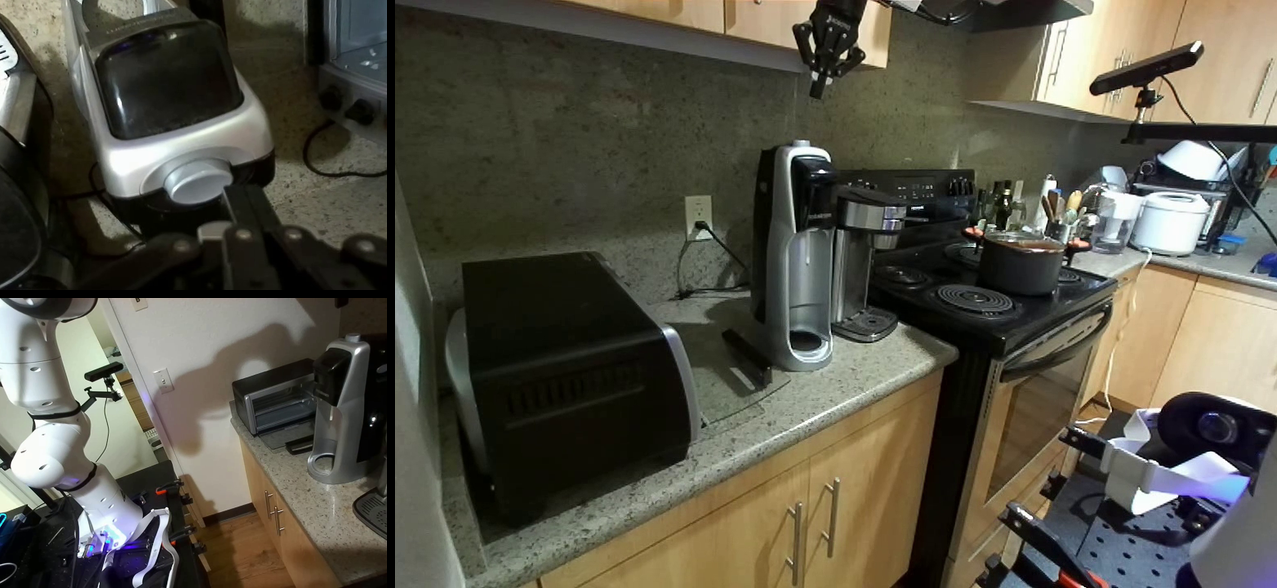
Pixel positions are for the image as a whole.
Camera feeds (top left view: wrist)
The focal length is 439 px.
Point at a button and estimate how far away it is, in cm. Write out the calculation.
Location: (199, 181)
Opposite edges: (164, 190), (231, 173)
Span in the image = √((231 − 164)² + (190 − 173)²) = 69 px
Physical span ≈ 4.0 cm
Depth = focal length × physical span ÷ span in the image = 439 × 4.0 ÷ 69 = 25.4 cm
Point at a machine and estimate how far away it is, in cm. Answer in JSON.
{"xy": [170, 79], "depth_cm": 25.3}
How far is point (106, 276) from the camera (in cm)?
10.7
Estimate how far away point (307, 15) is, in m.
0.646
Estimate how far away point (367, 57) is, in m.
0.643
